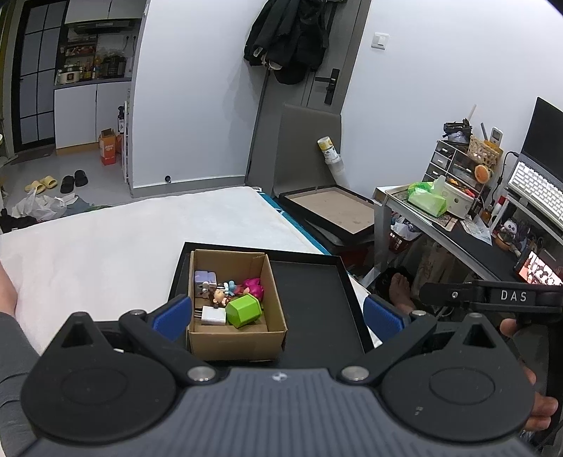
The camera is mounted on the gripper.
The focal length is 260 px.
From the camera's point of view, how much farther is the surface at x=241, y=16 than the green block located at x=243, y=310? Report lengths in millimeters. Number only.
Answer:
836
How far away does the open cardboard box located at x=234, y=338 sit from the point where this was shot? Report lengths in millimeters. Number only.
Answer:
363
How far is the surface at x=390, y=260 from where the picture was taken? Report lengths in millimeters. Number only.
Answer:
951
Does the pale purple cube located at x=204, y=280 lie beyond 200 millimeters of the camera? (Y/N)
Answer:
Y
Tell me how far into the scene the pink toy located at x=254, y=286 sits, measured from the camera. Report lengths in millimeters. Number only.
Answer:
510
